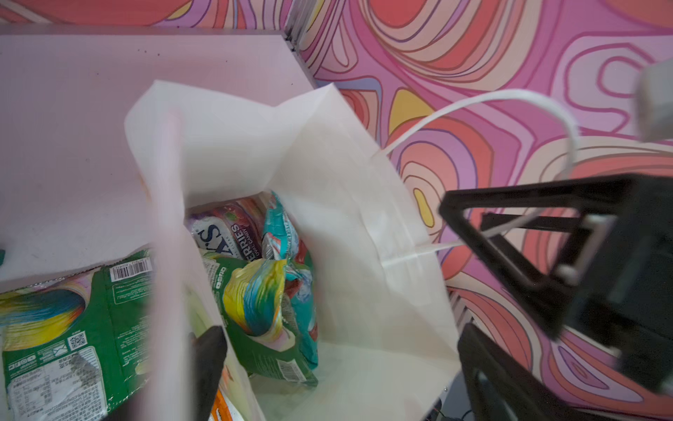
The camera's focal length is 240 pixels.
Is there more horizontal room between the purple packet at (225, 233) and the right edge of the photo than between it and the left edge?
yes
Would the NumPy slice img[:, :img.shape[1] // 2] include the purple packet at (225, 233)?
yes
Towing the purple packet at (225, 233) and the crumpled green packet at (262, 313) away from the lens together, is the crumpled green packet at (262, 313) the trailing one?
yes
